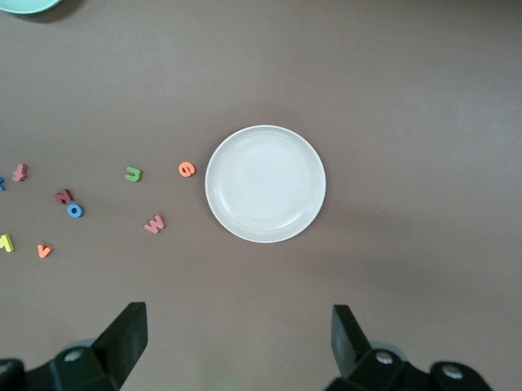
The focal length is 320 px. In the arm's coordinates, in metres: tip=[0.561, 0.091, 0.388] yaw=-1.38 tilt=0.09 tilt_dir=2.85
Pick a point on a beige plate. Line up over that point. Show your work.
Beige plate: at (265, 183)
Going straight down, the gripper lands at: (264, 186)
Gap right in the picture ≈ 0.003 m
Gap up in the picture ≈ 0.006 m
Picture right, in the arm's axes = (cos(yaw), sin(yaw)) = (cos(-1.38), sin(-1.38)) = (0.190, -0.982)
Picture up, in the arm's axes = (-sin(yaw), cos(yaw)) = (0.982, 0.190)
Move = gap right * picture right + gap up * picture up = 0.003 * (0.190, -0.982) + 0.006 * (0.982, 0.190) = (0.006, -0.002) m
Goal = tip + move = (0.561, 0.091) + (0.006, -0.002) = (0.567, 0.089) m
Distance to move = sqrt(0.006^2 + (-0.002)^2) = 0.006 m
Lined up before moving (within 0.02 m)? 0.006 < 0.02, so yes
